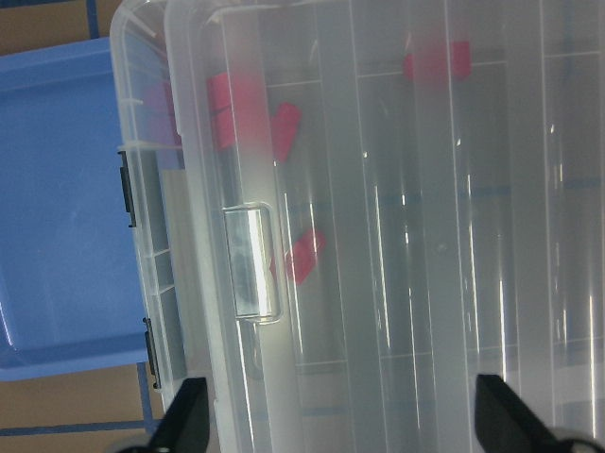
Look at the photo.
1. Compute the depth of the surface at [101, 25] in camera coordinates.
The depth is 17.7 inches.
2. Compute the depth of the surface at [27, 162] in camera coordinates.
The depth is 18.6 inches.
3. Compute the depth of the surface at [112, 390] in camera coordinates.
The depth is 20.2 inches.
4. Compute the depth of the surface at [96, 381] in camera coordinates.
The depth is 20.1 inches.
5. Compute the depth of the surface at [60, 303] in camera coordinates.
The depth is 19.7 inches.
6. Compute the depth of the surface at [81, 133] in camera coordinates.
The depth is 18.4 inches.
